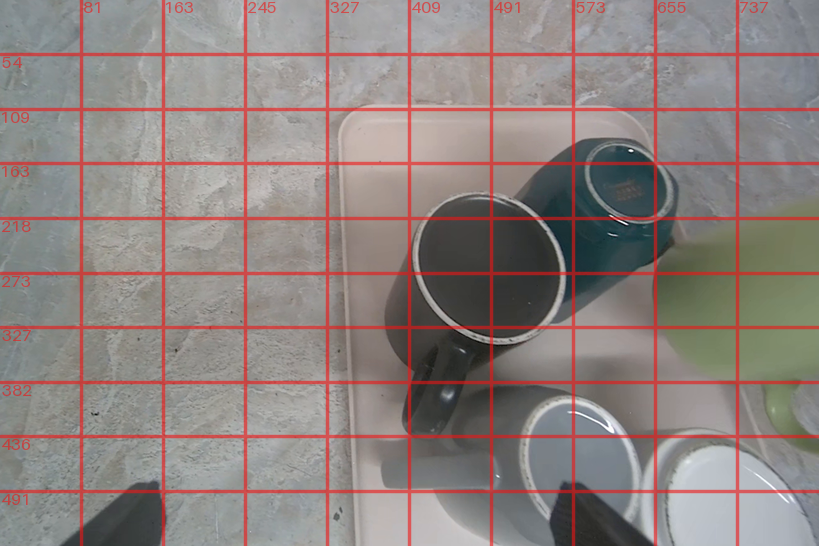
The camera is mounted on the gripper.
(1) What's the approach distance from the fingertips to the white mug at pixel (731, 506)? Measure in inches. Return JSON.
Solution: {"answer_in": 2.3}
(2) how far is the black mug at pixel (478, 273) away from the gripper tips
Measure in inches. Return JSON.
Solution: {"answer_in": 5.2}
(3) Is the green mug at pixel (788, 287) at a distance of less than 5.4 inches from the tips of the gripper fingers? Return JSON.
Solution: {"answer": false}
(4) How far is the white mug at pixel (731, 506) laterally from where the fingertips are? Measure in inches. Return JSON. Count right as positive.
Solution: {"right_in": 6.6}
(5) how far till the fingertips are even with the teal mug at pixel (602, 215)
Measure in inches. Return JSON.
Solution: {"answer_in": 5.1}
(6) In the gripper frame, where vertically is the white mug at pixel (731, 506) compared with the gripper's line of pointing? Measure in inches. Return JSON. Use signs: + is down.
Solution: {"down_in": 3.6}
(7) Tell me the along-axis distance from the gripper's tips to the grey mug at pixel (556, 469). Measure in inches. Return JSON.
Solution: {"answer_in": 2.1}
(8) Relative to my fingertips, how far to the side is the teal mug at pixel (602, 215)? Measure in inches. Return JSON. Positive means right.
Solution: {"right_in": 4.7}
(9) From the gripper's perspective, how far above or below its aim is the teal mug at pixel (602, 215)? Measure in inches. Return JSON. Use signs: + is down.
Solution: {"down_in": -0.5}
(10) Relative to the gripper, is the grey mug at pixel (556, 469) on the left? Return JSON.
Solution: {"answer": false}
